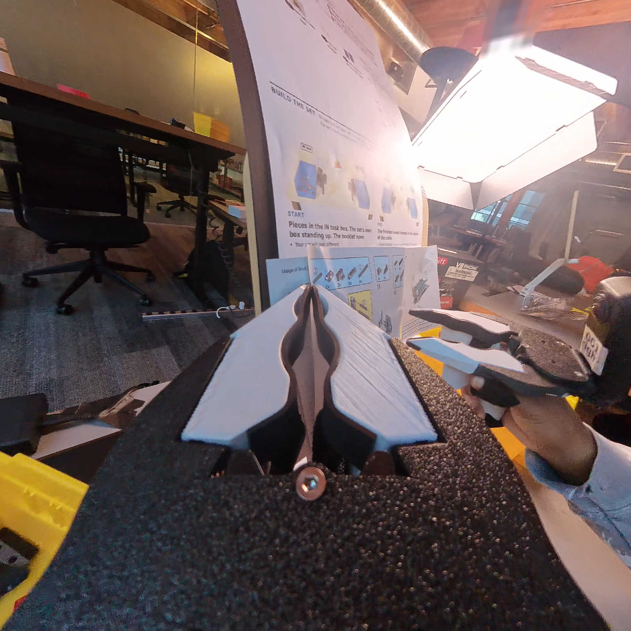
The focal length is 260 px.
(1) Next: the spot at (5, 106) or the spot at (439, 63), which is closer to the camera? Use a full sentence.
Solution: Between the spot at (5, 106) and the spot at (439, 63), the one closer to the camera is the spot at (5, 106).
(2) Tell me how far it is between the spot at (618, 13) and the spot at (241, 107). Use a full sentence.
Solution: A string stretched from the spot at (618, 13) to the spot at (241, 107) would measure 452.2 cm.
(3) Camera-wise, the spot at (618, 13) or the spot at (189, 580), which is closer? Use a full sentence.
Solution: Between the spot at (618, 13) and the spot at (189, 580), the one that comes first in depth is the spot at (189, 580).
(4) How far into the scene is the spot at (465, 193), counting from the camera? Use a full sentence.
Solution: The estimated depth of the spot at (465, 193) from the camera is 63.2 cm.
